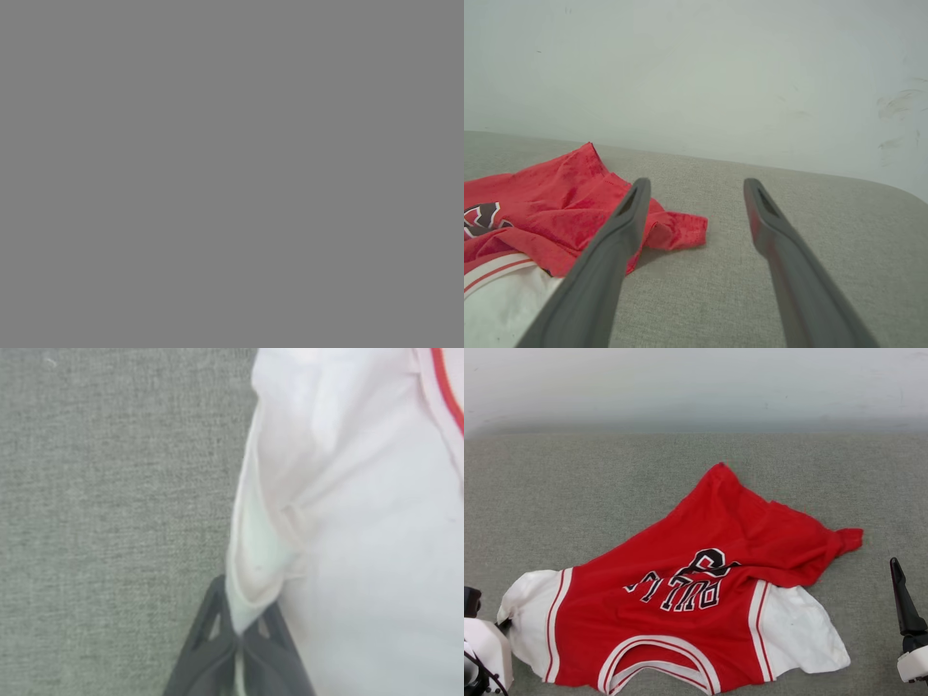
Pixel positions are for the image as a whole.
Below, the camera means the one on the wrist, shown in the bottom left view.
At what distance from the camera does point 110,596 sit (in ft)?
0.415

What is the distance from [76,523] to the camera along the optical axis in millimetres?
135

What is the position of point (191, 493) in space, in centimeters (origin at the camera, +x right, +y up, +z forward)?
(-1.3, 0.9, 13.3)

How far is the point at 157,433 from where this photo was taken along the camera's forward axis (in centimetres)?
14.1

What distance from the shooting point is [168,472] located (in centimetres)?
13.6

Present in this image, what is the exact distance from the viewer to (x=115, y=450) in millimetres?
141

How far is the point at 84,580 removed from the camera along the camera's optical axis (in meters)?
0.129

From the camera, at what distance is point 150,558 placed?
0.421 ft

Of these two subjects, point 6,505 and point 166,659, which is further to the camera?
point 6,505

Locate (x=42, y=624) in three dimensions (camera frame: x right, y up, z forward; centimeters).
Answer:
(-6.0, -3.3, 12.7)

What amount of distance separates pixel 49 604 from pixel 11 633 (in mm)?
15

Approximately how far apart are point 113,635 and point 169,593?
2.1 cm

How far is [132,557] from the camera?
129 mm

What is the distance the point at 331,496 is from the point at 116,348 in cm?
9.7

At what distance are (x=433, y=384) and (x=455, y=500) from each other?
0.135 ft

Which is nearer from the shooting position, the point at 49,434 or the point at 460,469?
the point at 460,469
